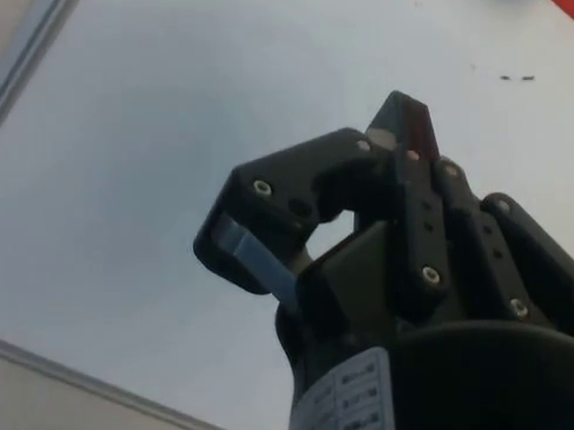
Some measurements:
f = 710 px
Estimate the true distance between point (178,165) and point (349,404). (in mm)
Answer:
328 millimeters.
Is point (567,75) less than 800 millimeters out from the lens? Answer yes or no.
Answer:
Yes.
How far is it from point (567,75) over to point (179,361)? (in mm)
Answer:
329 millimeters.
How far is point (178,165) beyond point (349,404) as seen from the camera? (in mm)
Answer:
314 millimeters.
